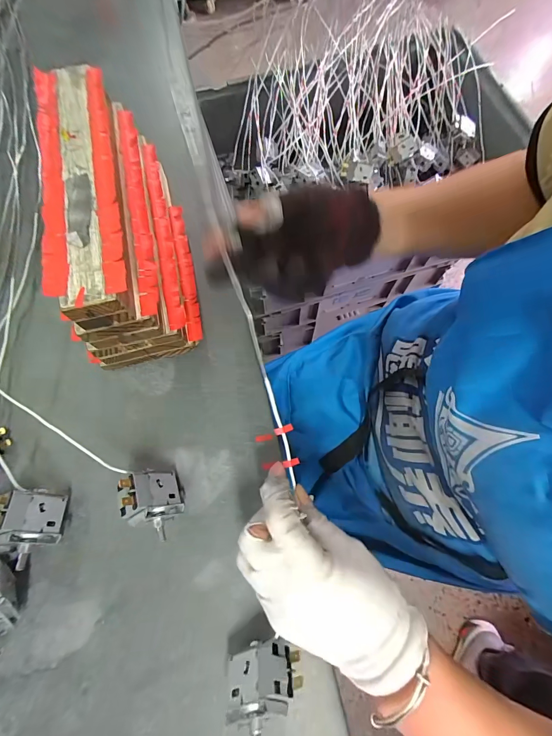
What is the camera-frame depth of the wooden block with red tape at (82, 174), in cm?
27.6
